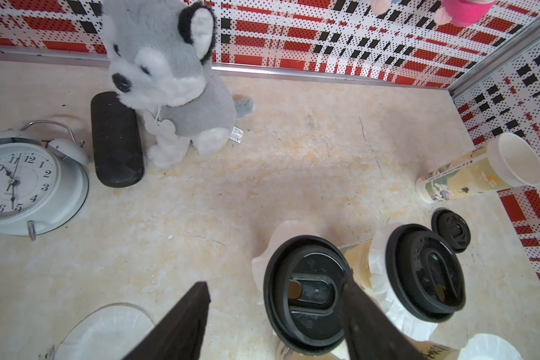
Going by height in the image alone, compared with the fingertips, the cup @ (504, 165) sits higher.
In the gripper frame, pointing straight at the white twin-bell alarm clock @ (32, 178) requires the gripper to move down.
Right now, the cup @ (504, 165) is 42.9 cm from the gripper tips.
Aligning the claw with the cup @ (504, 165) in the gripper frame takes 36.1 cm to the right and 4.3 cm down.
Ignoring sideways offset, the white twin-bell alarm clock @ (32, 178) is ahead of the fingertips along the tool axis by 17.8 cm.
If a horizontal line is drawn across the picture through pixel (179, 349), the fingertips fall above it.
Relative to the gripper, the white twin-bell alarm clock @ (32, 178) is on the left.
